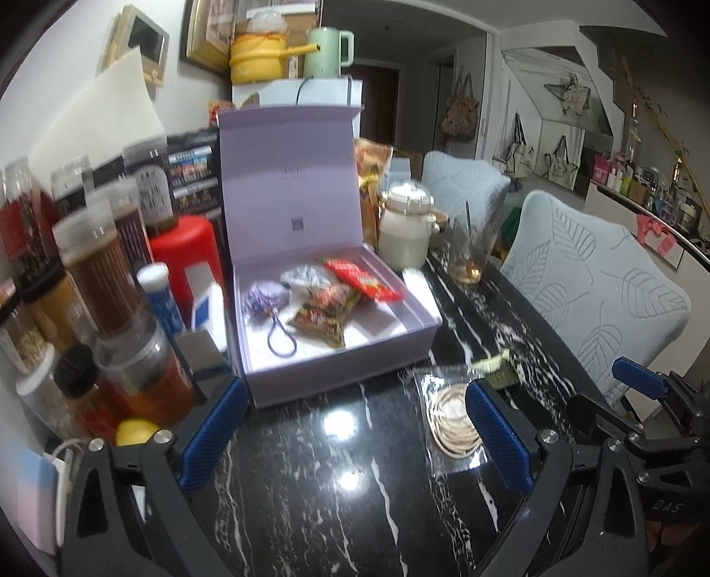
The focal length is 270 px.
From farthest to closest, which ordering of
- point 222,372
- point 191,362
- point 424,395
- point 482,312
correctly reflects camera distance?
1. point 482,312
2. point 424,395
3. point 222,372
4. point 191,362

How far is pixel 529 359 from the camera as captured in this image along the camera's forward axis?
335mm

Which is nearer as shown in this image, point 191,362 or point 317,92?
point 191,362

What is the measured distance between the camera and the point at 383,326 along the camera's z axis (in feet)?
1.245

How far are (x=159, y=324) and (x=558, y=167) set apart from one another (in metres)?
2.796

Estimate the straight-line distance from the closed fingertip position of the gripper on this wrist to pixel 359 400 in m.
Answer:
0.171

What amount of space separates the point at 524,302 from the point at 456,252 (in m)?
0.168

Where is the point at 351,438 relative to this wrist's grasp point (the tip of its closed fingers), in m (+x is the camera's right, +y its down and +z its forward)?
(-0.002, 0.102, 0.116)

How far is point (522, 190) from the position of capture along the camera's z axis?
1846mm

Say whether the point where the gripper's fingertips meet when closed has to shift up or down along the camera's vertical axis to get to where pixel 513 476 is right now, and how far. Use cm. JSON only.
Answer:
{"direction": "down", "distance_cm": 2.1}

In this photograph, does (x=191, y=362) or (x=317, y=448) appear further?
(x=317, y=448)

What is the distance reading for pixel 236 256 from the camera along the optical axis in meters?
0.389

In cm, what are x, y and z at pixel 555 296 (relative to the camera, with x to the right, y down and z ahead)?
(41.2, -0.7, 44.4)

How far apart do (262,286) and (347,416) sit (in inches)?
8.89

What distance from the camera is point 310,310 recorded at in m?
0.336

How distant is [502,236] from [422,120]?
192.3cm

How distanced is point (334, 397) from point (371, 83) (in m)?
4.079

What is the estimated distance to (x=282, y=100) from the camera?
804mm

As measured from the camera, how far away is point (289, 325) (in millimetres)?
351

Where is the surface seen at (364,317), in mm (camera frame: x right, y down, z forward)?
(17, 24, 393)

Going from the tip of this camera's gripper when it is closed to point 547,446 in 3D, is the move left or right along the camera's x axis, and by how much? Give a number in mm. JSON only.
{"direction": "right", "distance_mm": 59}

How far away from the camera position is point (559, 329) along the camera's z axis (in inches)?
16.70

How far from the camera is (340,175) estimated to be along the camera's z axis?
0.418 metres

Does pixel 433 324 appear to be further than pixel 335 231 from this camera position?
No

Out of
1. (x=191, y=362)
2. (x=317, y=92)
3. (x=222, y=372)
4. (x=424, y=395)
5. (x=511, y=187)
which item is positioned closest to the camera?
(x=191, y=362)

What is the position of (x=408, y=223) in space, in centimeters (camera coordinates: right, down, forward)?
(9.1, -12.8, 43.6)

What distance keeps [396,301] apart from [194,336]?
0.908ft
